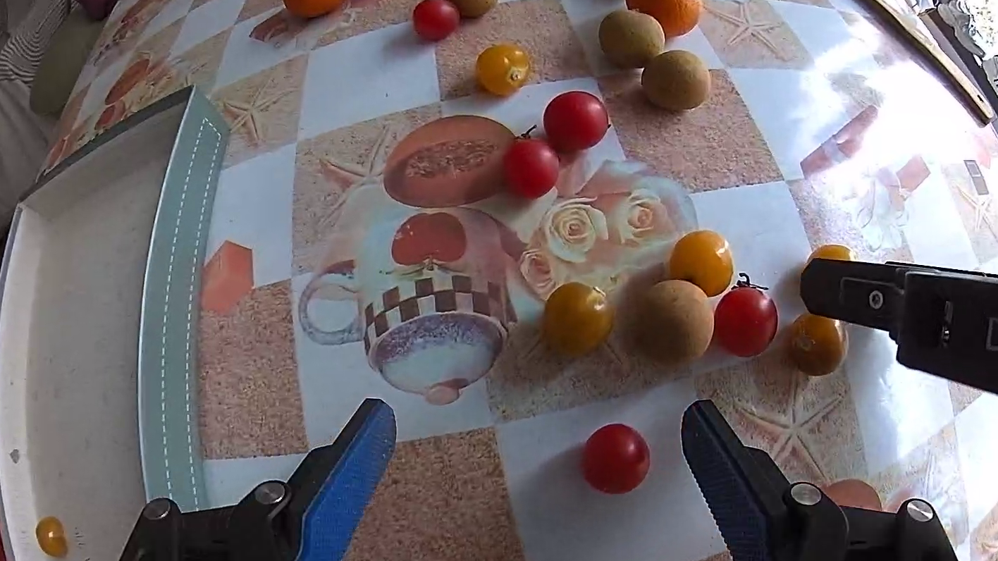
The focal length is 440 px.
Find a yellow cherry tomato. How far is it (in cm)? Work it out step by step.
Pixel: (578, 313)
Opposite edges: (568, 355), (586, 285)
Span in the image = √((586 - 568)² + (355 - 285)²) = 72 px
Real span ≈ 2.1 cm
Distance = focal length · real span / span in the image = 440 · 2.1 / 72 = 12.8 cm
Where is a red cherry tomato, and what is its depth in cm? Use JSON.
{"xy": [617, 457], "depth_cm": 11.2}
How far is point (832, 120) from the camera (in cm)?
16.7
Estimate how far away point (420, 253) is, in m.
0.146
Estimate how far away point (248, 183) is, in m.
0.155
